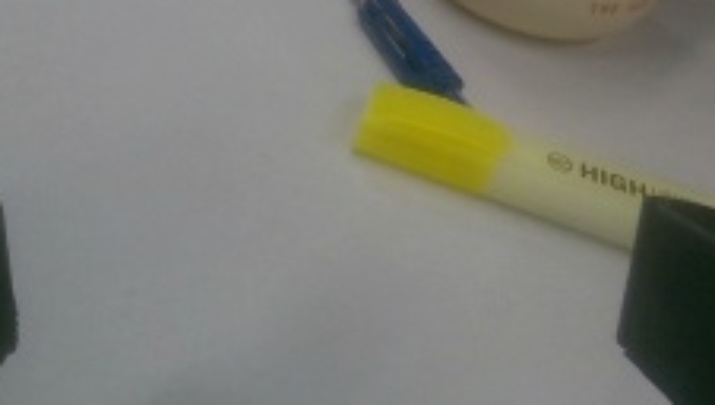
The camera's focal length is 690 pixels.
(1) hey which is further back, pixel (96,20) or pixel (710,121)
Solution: pixel (710,121)
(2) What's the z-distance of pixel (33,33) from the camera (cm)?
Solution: 20.0
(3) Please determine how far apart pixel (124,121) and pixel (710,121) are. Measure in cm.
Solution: 21.1
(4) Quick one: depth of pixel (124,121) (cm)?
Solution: 18.7
